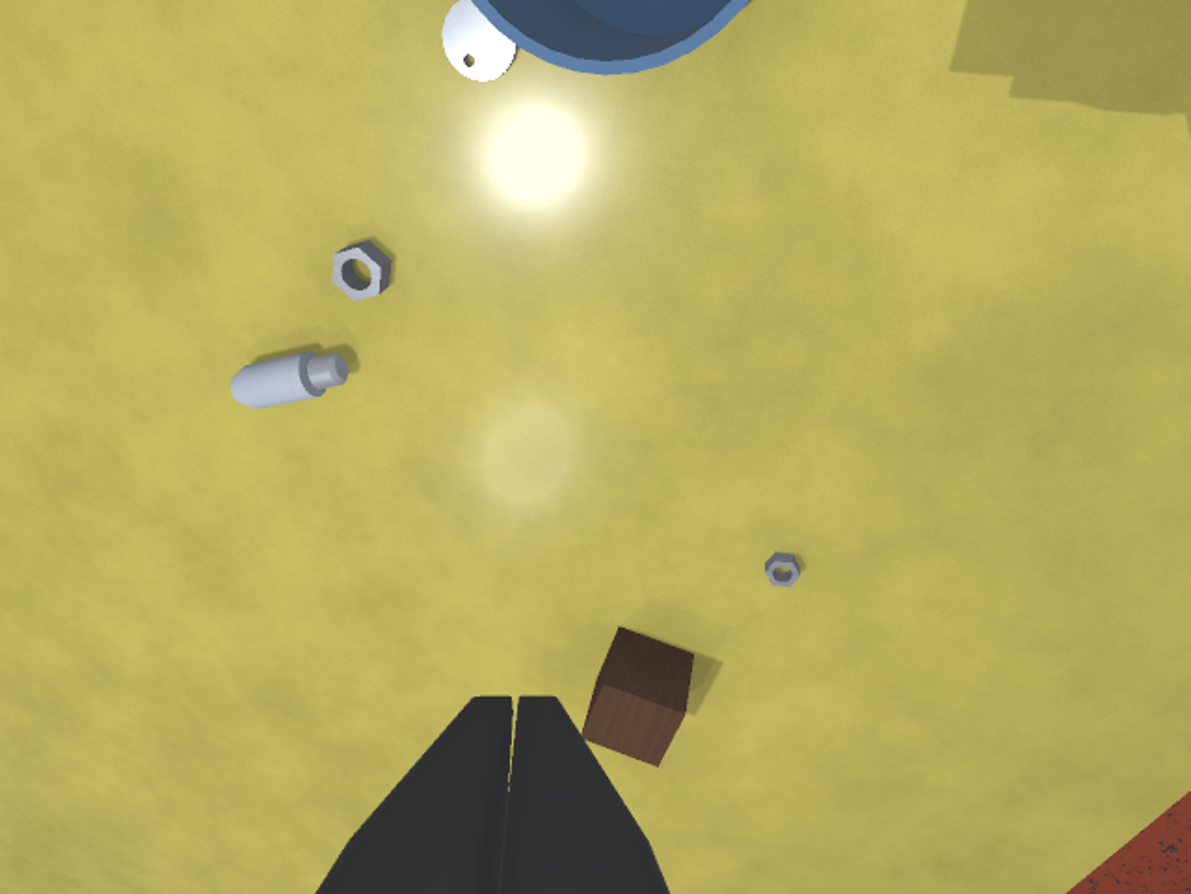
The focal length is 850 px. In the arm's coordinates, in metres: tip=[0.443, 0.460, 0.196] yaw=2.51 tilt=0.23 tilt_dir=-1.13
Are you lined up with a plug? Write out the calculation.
Plug: at (287, 379)
Where the gripper would land: (692, 229)
Offset right in the picture ≈ -0.160 m
Offset up in the picture ≈ -0.065 m
Picture right, in the arm's axes = (cos(yaw), sin(yaw)) = (cos(2.51), sin(2.51)) = (-0.807, 0.590)
Picture up, in the arm's axes = (-sin(yaw), cos(yaw)) = (-0.590, -0.807)
Move = offset right × picture right + offset up × picture up = -0.160 × (-0.807, 0.590) + (-0.065) × (-0.590, -0.807) = (0.167, -0.042) m
Target = tip + move = (0.443, 0.460) + (0.167, -0.042) = (0.610, 0.418) m
Distance to move = √(0.167² + (-0.042)²) = 0.172 m
Lined up (within 0.02 m)? 0.172 ≥ 0.02, so no
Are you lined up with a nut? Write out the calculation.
Nut: at (352, 280)
Where the gripper would land: (692, 229)
Offset right in the picture ≈ -0.132 m
Offset up in the picture ≈ -0.026 m
Picture right, in the arm's axes = (cos(yaw), sin(yaw)) = (cos(2.51), sin(2.51)) = (-0.807, 0.590)
Picture up, in the arm's axes = (-sin(yaw), cos(yaw)) = (-0.590, -0.807)
Move = offset right × picture right + offset up × picture up = -0.132 × (-0.807, 0.590) + (-0.026) × (-0.590, -0.807) = (0.122, -0.057) m
Target = tip + move = (0.443, 0.460) + (0.122, -0.057) = (0.565, 0.403) m
Distance to move = √(0.122² + (-0.057)²) = 0.135 m
Lined up (within 0.02 m)? 0.135 ≥ 0.02, so no
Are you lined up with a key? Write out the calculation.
Key: at (477, 43)
Where the gripper would land: (692, 229)
Offset right in the picture ≈ -0.075 m
Offset up in the picture ≈ 0.058 m
Picture right, in the arm's axes = (cos(yaw), sin(yaw)) = (cos(2.51), sin(2.51)) = (-0.807, 0.590)
Picture up, in the arm's axes = (-sin(yaw), cos(yaw)) = (-0.590, -0.807)
Move = offset right × picture right + offset up × picture up = -0.075 × (-0.807, 0.590) + 0.058 × (-0.590, -0.807) = (0.026, -0.091) m
Target = tip + move = (0.443, 0.460) + (0.026, -0.091) = (0.469, 0.369) m
Distance to move = √(0.026² + (-0.091)²) = 0.095 m
Lined up (within 0.02 m)? 0.095 ≥ 0.02, so no
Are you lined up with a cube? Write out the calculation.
Cube: at (639, 697)
Where the gripper would land: (692, 229)
Offset right in the picture ≈ -0.009 m
Offset up in the picture ≈ -0.195 m
Picture right, in the arm's axes = (cos(yaw), sin(yaw)) = (cos(2.51), sin(2.51)) = (-0.807, 0.590)
Picture up, in the arm's axes = (-sin(yaw), cos(yaw)) = (-0.590, -0.807)
Move = offset right × picture right + offset up × picture up = -0.009 × (-0.807, 0.590) + (-0.195) × (-0.590, -0.807) = (0.122, 0.152) m
Target = tip + move = (0.443, 0.460) + (0.122, 0.152) = (0.565, 0.612) m
Distance to move = √(0.122² + 0.152²) = 0.195 m
Lined up (within 0.02 m)? 0.195 ≥ 0.02, so no
